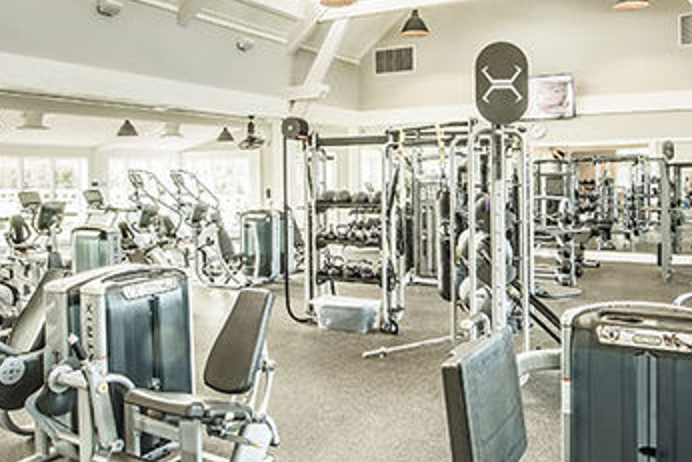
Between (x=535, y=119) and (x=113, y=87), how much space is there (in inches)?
265

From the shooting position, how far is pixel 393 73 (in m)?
12.1

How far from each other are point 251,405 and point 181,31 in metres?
5.96

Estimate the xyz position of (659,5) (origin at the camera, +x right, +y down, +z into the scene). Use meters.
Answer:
(4.94, -3.57, 9.72)

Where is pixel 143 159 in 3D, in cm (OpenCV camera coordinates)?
(-485, -181, 1594)

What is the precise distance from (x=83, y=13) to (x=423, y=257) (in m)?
4.62

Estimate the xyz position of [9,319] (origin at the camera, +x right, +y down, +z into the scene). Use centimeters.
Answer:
(-279, 69, 576)

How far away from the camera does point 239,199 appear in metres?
16.2

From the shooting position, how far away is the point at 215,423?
322cm

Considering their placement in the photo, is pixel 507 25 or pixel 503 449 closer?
pixel 503 449

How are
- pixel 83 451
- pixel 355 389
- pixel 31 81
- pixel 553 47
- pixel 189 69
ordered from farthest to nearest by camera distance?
1. pixel 553 47
2. pixel 189 69
3. pixel 31 81
4. pixel 355 389
5. pixel 83 451

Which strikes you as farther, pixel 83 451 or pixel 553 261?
pixel 553 261

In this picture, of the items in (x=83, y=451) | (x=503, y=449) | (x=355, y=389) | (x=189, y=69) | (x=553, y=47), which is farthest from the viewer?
(x=553, y=47)

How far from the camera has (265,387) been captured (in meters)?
3.74

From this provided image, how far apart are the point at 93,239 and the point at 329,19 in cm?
488

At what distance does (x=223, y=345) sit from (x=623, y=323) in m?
2.08

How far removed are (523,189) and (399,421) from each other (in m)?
2.49

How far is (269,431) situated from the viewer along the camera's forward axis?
142 inches

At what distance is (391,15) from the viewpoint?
37.6ft

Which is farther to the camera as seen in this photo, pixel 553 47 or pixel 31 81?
pixel 553 47

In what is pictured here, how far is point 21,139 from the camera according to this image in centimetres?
1326

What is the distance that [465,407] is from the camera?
5.53ft

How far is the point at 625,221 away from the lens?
10201 mm
